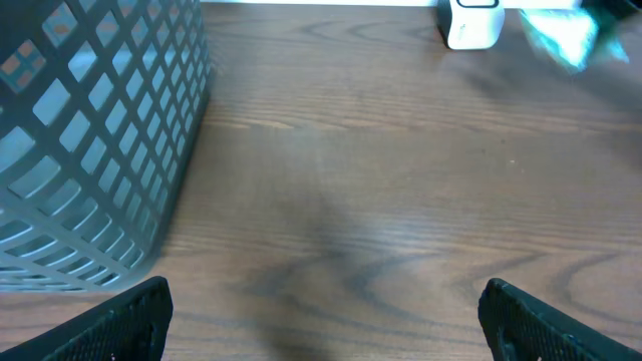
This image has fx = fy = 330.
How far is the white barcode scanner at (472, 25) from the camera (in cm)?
53.1
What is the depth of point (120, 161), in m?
0.240
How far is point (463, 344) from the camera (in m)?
0.301
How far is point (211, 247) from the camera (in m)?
0.348
